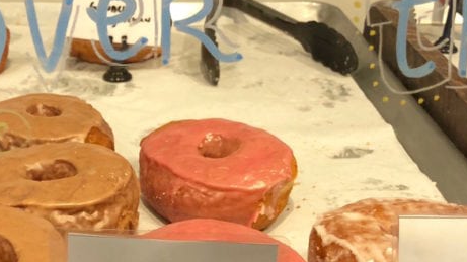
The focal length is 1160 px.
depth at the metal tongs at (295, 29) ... 79.8 centimeters
